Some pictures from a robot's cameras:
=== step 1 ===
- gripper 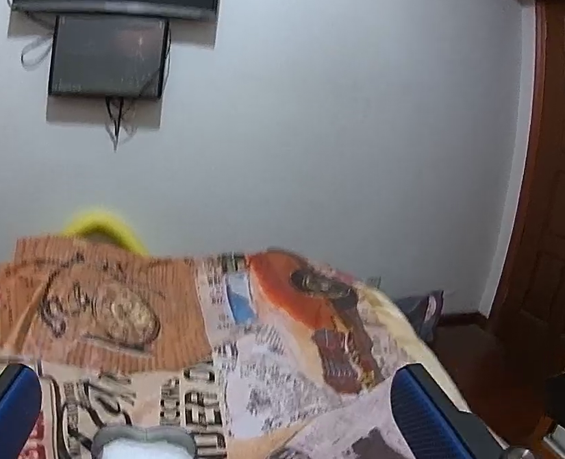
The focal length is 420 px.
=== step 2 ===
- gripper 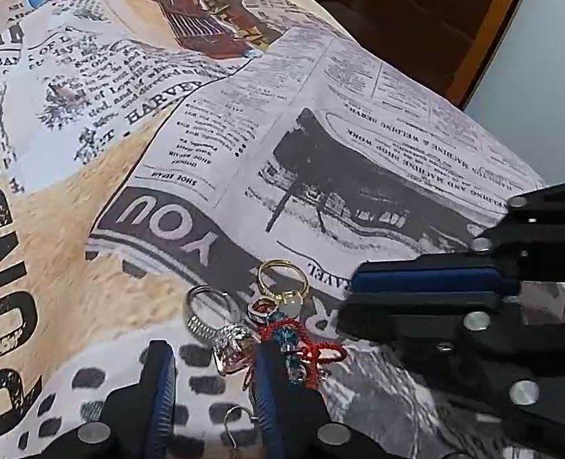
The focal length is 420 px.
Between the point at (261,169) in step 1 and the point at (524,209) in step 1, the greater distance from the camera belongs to the point at (524,209) in step 1.
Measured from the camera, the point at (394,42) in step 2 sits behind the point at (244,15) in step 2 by 5 feet.
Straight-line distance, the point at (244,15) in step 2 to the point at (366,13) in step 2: 6 feet.
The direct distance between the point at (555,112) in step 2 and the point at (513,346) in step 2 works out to 4 feet.
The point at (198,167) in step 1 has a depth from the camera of 5 feet.
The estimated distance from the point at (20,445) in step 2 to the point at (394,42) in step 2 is 7 feet.
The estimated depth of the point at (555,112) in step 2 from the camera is 3 feet.
